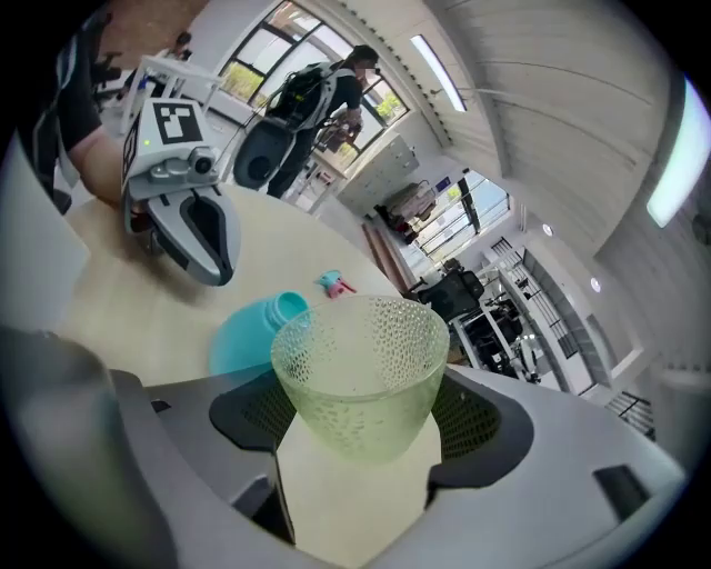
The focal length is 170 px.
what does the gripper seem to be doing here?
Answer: gripping a container at a table
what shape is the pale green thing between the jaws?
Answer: it's round with an open top, and it narrows toward the bottom.
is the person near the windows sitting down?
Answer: no, they're standing
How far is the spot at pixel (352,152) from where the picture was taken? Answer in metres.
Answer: 3.27 m
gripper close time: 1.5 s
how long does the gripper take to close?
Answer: 1.5 seconds
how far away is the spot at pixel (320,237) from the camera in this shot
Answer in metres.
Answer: 0.45 m
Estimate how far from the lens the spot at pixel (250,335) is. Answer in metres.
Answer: 0.10 m
